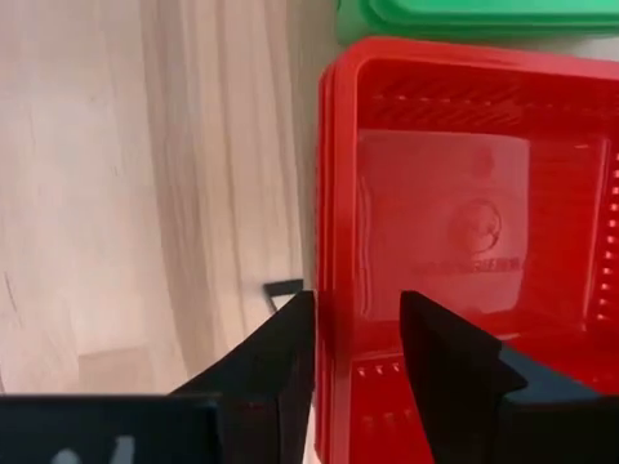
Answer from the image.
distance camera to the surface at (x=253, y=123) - 11.7 in
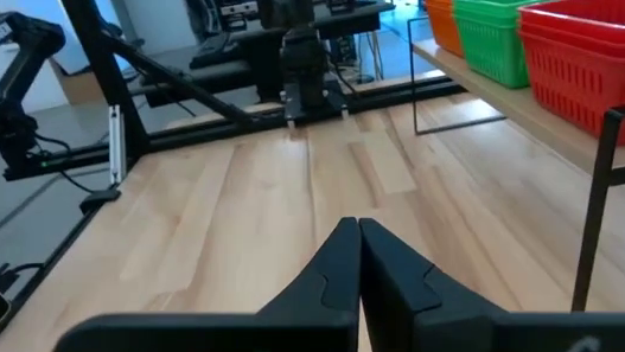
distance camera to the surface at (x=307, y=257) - 15.9 in
